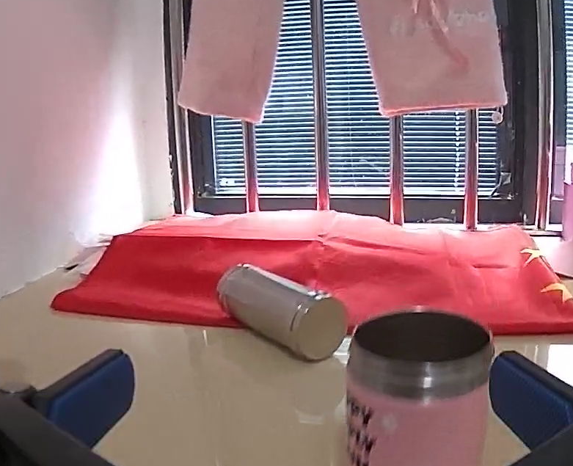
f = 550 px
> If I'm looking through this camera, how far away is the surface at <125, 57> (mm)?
1041 mm or so.
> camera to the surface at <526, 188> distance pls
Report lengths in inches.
I'd estimate 37.2 in.
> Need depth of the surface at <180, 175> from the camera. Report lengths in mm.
Roughly 1052 mm.
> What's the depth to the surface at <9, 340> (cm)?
The camera is 57.0 cm from the surface at <9, 340>.
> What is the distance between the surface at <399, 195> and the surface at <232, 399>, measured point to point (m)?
Looks like 0.595 m.
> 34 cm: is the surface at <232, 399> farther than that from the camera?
Yes.
